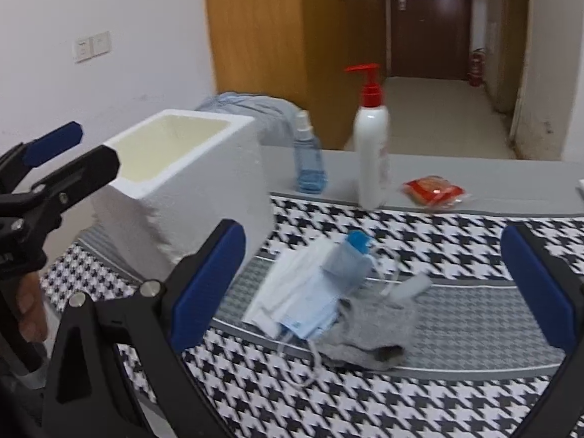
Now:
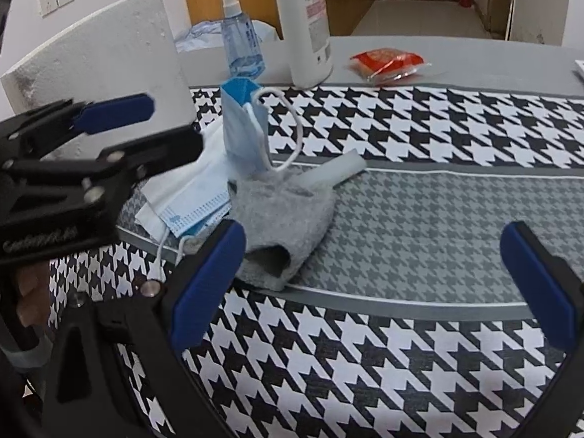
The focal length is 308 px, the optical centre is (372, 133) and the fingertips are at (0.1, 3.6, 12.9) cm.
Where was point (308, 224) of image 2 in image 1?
[408, 329]
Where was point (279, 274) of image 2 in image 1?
[385, 360]
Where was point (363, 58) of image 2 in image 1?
[415, 186]
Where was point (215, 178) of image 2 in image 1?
[320, 292]
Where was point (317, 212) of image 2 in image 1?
[410, 321]
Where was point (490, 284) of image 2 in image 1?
[515, 357]
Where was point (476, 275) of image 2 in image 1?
[507, 352]
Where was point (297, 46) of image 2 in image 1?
[368, 179]
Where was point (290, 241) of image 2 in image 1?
[404, 342]
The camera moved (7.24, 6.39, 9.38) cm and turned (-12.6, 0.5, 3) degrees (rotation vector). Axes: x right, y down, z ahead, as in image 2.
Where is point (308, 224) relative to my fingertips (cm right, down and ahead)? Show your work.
Match in image 1: (408, 329)
Lens distortion: too large to triangulate
Depth: about 16.5 cm
Right of the camera: about -3.6 cm
Down from the camera: about 5.1 cm
Offset = (right, down, depth) - fingertips = (-3.6, 5.1, 16.5) - (0.1, 3.6, 12.9) = (-3.7, 1.5, 3.6) cm
Is that point where the fingertips would close? no
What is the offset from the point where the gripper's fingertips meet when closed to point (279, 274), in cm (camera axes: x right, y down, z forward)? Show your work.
Match in image 1: (385, 360)
Lens distortion: too large to triangulate
Depth: about 16.1 cm
Right of the camera: about -5.4 cm
Down from the camera: about 8.2 cm
Offset = (right, down, depth) - fingertips = (-5.4, 8.2, 16.1) - (0.1, 3.6, 12.9) = (-5.5, 4.6, 3.2) cm
Is that point where the fingertips would close? no
